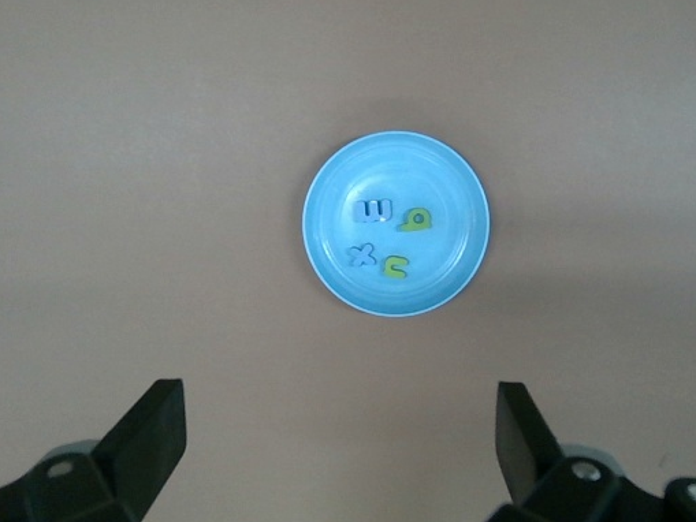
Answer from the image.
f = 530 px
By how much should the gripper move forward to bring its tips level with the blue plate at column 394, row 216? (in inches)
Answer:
16.7 in in the pointing direction.
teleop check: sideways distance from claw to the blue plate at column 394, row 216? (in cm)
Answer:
3.3 cm right, approximately.
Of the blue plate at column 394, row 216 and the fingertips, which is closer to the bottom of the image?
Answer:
The fingertips are nearer the bottom of the image than the blue plate at column 394, row 216.
